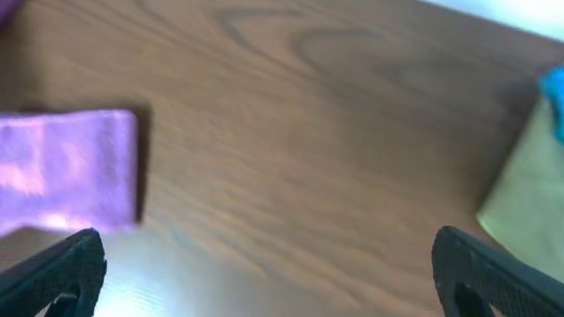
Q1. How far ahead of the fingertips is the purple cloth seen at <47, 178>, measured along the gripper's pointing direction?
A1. 184 millimetres

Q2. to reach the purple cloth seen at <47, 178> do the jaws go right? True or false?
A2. False

